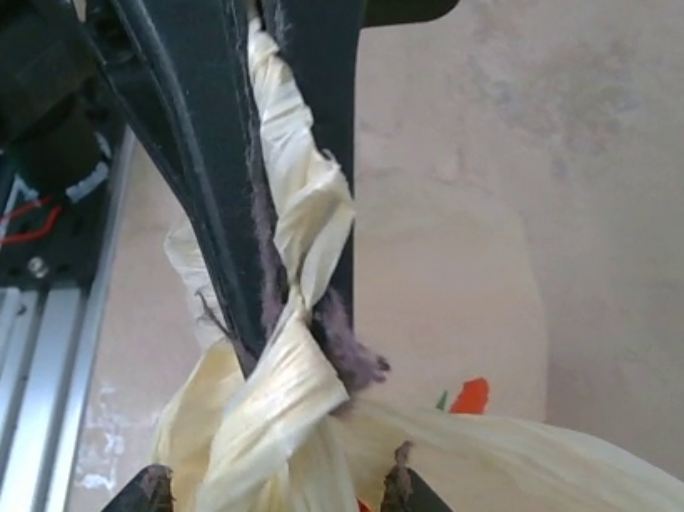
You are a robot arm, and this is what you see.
Query: If you stretched a string from pixel column 633, row 170 straight to pixel column 624, row 14, how long would it be? Tell me briefly.
Result: Roughly 6.4 inches.
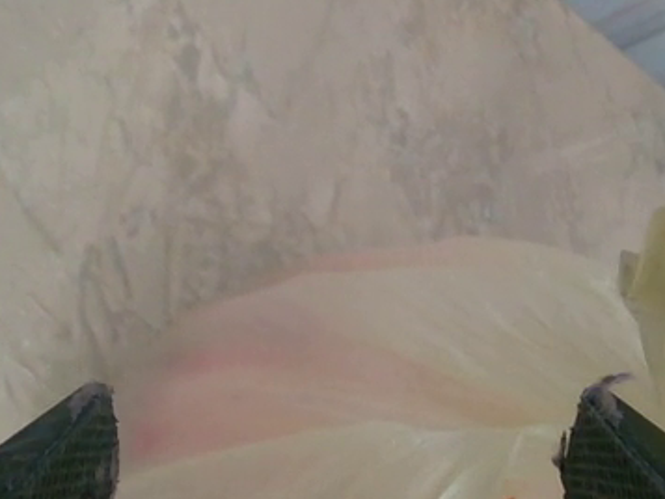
Query: If you stretched a string from pixel column 88, row 445 straight to pixel column 148, row 427, how long would it be? Tell me briefly.
Result: Roughly 8.0 inches.
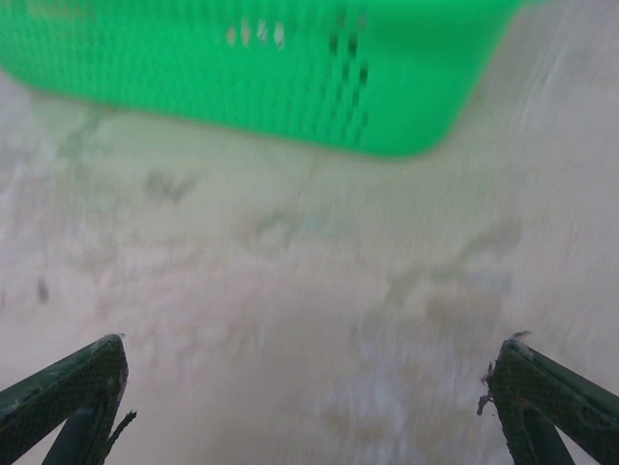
Query: If you stretched a string from pixel column 73, row 87 straight to pixel column 81, row 71, how long would it be? Tell me briefly.
Result: Roughly 1.0 inches.
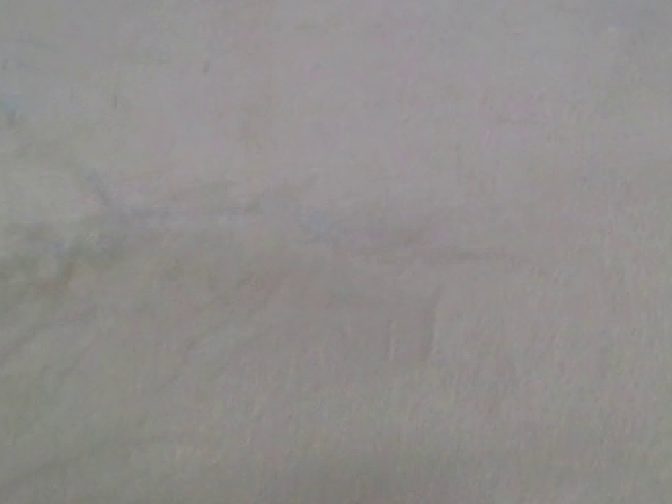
Query: If you stretched a string from pixel column 134, row 5 straight to pixel column 240, row 398, how long would it be? Tell me briefly.
Result: Roughly 6.8 inches.
